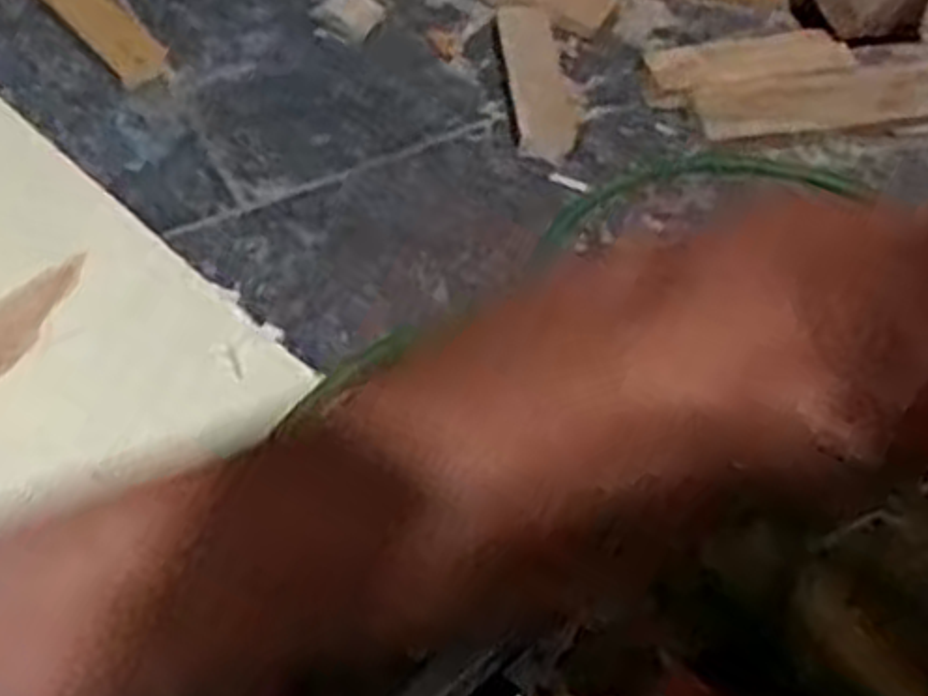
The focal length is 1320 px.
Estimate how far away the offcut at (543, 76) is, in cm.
81.4
